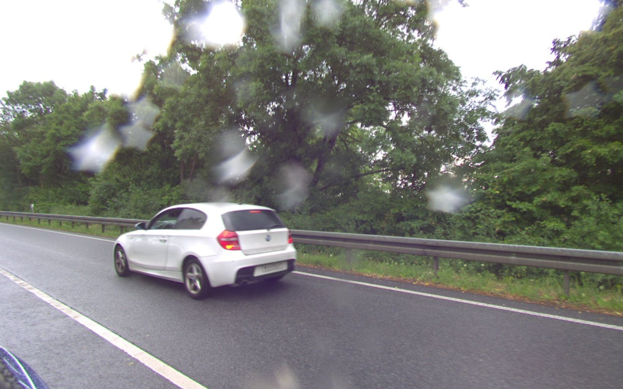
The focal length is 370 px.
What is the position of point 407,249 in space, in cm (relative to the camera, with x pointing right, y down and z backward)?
(181, 102, -687)

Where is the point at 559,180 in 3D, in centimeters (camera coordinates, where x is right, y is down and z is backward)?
(579, -33, -845)

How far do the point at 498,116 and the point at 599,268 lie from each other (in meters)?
6.33

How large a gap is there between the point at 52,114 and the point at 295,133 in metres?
33.5

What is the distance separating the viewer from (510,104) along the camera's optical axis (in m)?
10.8

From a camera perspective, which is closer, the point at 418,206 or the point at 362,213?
the point at 418,206

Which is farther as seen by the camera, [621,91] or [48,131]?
[48,131]

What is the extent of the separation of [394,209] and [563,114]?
5071 millimetres

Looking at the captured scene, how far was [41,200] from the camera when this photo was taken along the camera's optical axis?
3226 centimetres

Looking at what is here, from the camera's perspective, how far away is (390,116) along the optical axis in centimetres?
978

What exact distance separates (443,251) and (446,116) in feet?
14.7

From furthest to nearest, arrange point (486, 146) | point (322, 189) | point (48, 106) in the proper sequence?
point (48, 106), point (322, 189), point (486, 146)

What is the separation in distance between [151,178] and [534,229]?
2115cm

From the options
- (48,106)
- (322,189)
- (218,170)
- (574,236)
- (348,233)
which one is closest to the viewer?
(348,233)

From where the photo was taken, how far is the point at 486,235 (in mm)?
8791

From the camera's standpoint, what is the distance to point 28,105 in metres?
33.0

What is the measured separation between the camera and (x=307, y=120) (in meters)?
13.3

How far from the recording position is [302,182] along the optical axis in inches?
532

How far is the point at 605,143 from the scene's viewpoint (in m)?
7.98

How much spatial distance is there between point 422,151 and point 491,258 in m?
6.17

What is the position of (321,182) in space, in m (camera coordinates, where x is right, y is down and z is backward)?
(0.38, -0.44, -13.50)

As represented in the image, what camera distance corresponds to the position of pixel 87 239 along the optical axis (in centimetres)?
1456

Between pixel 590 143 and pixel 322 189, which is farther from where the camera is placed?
pixel 322 189
